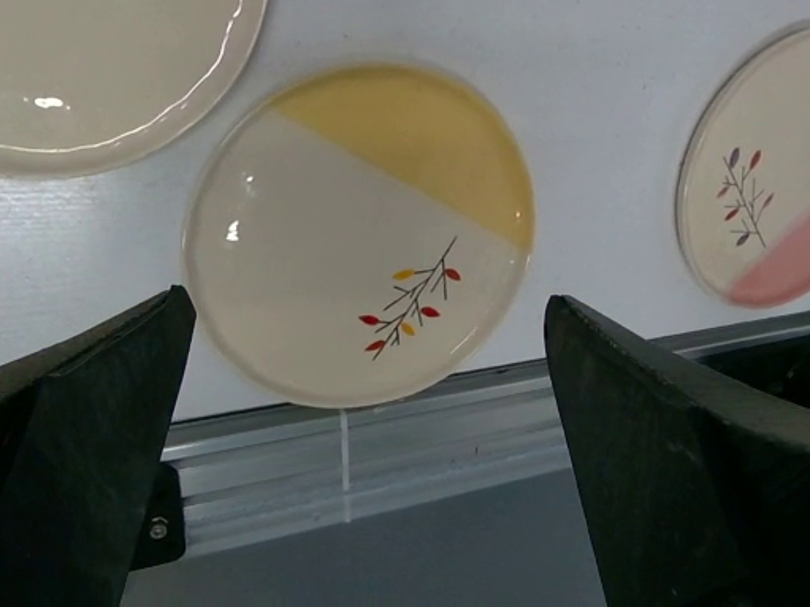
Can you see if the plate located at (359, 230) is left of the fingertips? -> Yes.
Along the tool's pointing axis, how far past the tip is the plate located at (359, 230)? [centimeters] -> 14.6 centimeters.
